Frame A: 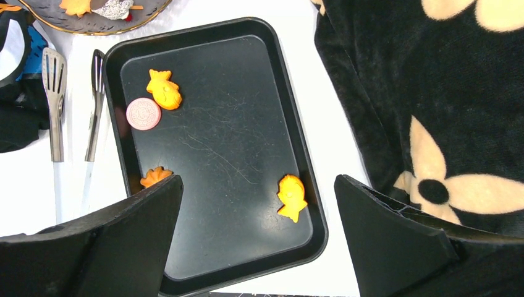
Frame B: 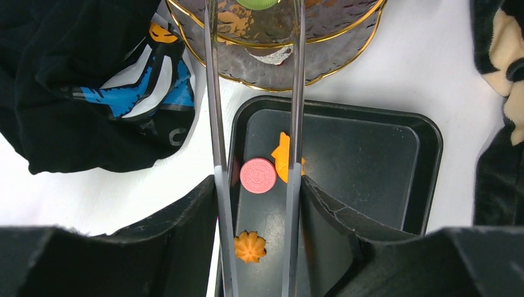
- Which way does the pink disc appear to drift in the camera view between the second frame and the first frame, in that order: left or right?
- left
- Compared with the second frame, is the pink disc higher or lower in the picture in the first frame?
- higher
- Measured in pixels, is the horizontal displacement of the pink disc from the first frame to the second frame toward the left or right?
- right
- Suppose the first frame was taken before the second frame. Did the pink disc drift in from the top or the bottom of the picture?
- the top
